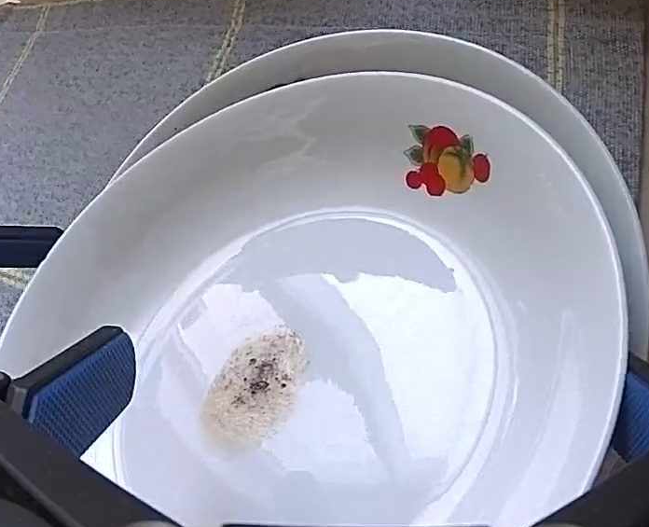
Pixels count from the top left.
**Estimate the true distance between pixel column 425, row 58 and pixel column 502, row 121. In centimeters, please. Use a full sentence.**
The actual distance between pixel column 425, row 58 and pixel column 502, row 121 is close to 4.5 cm.

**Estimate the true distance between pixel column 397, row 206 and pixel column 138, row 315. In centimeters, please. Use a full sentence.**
The actual distance between pixel column 397, row 206 and pixel column 138, row 315 is close to 7.5 cm.

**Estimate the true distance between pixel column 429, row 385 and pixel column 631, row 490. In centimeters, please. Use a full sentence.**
The actual distance between pixel column 429, row 385 and pixel column 631, row 490 is close to 8.8 cm.

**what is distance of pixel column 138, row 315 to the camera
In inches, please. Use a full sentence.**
The range from the camera to pixel column 138, row 315 is 7.2 in.

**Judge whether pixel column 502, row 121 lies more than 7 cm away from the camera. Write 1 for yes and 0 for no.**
1

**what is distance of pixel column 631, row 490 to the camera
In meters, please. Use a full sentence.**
The range from the camera to pixel column 631, row 490 is 0.066 m.

